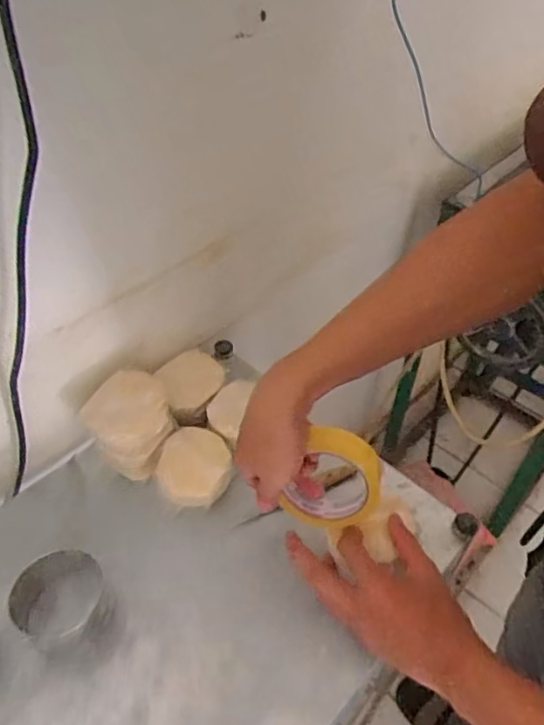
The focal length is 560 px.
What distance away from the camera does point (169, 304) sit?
26.42 inches

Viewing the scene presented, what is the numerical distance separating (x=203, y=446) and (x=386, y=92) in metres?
0.523

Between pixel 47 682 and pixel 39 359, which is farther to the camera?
pixel 39 359

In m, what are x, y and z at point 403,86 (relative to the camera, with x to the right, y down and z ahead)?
(0.177, -0.371, 0.742)

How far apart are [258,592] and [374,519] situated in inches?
5.24

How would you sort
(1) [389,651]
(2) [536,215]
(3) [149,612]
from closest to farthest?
(2) [536,215], (1) [389,651], (3) [149,612]

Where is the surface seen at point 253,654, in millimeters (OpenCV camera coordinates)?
(-16, 260, 498)

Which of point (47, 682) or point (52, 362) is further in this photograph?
point (52, 362)

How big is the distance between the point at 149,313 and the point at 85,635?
0.333 meters

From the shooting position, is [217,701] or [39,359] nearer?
[217,701]

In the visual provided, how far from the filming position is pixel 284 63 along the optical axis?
0.605m

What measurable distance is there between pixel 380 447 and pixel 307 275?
0.738 m

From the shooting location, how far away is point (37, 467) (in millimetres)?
618

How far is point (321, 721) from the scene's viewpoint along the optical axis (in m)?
0.460

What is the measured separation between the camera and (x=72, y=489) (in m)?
0.589

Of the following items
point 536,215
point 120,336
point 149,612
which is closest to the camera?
point 536,215

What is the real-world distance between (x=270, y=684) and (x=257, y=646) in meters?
0.033

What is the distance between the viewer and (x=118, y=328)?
615mm

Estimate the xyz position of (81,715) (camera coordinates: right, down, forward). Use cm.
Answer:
(-15.6, 28.9, 45.9)

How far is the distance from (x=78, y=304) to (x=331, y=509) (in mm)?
322

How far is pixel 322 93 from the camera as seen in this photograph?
2.236 feet

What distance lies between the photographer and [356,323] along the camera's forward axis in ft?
1.300

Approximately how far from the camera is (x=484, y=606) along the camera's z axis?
1237 millimetres
